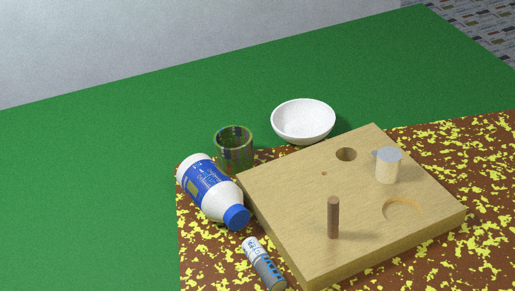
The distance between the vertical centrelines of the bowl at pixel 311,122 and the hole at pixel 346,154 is 9 cm.
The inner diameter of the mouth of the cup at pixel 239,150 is 5 cm.
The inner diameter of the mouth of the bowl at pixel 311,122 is 8 cm.
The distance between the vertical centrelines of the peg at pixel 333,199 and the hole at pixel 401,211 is 9 cm.
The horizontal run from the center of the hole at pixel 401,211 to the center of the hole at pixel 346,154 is 12 cm.
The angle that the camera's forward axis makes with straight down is 50 degrees.
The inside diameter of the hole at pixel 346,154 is 3 cm.
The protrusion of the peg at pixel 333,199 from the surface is 6 cm.
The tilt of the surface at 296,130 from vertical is 90 degrees.
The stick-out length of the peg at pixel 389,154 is 4 cm.
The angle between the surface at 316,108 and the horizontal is 63 degrees.
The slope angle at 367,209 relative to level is 0 degrees.
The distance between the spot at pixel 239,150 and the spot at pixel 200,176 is 7 cm.
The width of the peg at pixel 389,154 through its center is 3 cm.
